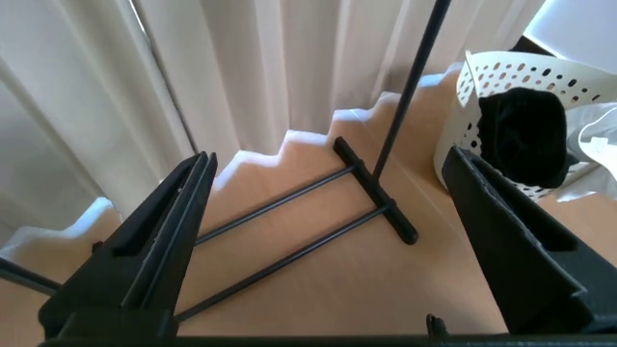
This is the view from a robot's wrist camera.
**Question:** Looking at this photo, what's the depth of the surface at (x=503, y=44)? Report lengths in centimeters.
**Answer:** 131.4 cm.

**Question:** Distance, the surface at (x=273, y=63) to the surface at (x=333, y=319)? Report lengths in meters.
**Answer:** 0.656 m.

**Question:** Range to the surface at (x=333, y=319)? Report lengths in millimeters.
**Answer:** 775 mm.

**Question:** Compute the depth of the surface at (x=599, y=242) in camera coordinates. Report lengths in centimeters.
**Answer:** 90.9 cm.

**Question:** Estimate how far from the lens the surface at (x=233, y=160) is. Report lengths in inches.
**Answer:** 41.1 in.

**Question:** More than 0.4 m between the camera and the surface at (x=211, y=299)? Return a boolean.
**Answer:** True

